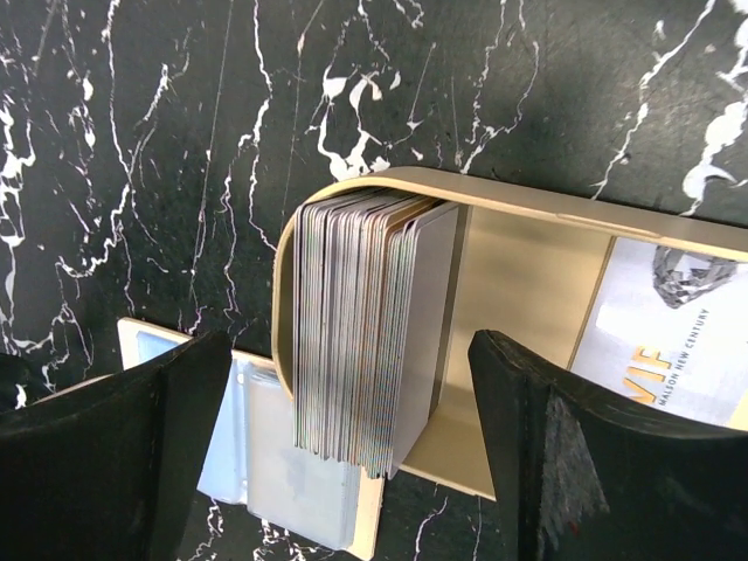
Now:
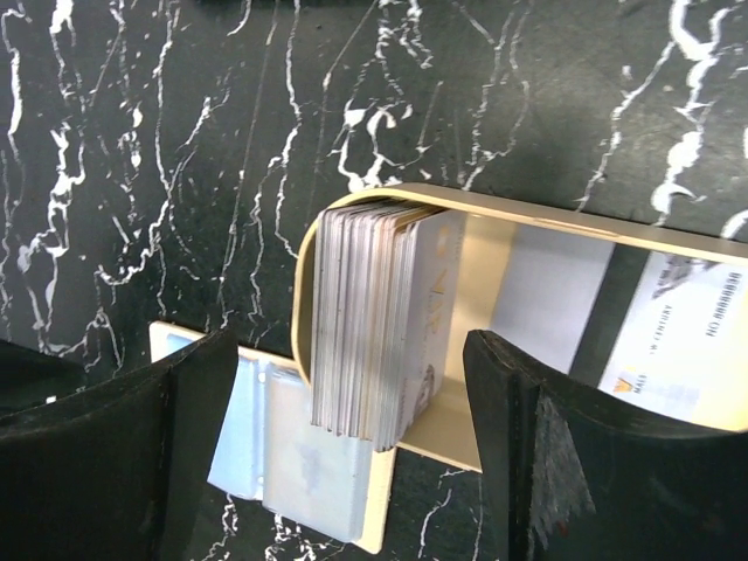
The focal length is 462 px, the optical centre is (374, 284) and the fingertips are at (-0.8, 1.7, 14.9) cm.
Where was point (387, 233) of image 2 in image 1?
[378, 233]
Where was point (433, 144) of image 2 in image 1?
[425, 119]
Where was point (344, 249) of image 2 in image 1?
[327, 251]
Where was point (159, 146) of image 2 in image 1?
[114, 123]
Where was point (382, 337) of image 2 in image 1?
[375, 352]
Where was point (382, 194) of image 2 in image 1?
[370, 184]
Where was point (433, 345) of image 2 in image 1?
[432, 355]
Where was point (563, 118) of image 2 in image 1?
[581, 87]
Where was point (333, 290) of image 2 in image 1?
[317, 297]
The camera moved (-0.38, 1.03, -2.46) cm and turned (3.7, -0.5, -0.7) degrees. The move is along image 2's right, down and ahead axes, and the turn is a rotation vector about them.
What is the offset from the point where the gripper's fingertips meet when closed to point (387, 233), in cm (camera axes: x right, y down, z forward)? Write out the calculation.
Same point in image 1: (378, 233)
Lens distortion: small
Without the rotation = (378, 233) rotated by (-3.7, 0.5, 0.7) degrees = (382, 263)
Disparity in y = 263 − 233 = 30 px
Pixels from centre = 263 − 284 = -21 px
Depth = (focal length × move down − pixels from centre × move ahead) ÷ disparity = (462 × 1.03 − (-21) × (-2.46)) ÷ 30 = (475.86 − 51.66) ÷ 30 = 424.2 ÷ 30 = 14.1 cm
Right of the camera = (x − centre x) × depth ÷ focal length = (387 − 374) × 14.1 ÷ 462 = 0.4 cm
Down from the camera = (y − centre y) × depth ÷ focal length = (233 − 284) × 14.1 ÷ 462 = -1.6 cm
Offset = (right, down, depth) − fingertips = (0.4, -1.6, 14.1) − (-0.8, 1.7, 14.9) = (1.2, -3.3, -0.8) cm
Between the fingers? no
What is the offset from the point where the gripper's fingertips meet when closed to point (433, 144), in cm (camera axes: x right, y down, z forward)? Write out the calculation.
Same point in image 1: (425, 119)
Lens distortion: small
Without the rotation = (425, 119) rotated by (-3.7, 0.5, 0.7) degrees = (430, 152)
Disparity in y = 152 − 144 = 8 px, too small to triangulate
Estimated depth ≈ 19.1 cm
Right of the camera = (x − centre x) × depth ÷ focal length = (433 − 374) × 19.1 ÷ 462 = 2.4 cm
Down from the camera = (y − centre y) × depth ÷ focal length = (144 − 284) × 19.1 ÷ 462 = -5.8 cm
Offset = (right, down, depth) − fingertips = (2.4, -5.8, 19.1) − (-0.8, 1.7, 14.9) = (3.2, -7.5, 4.2) cm
Between the fingers? no
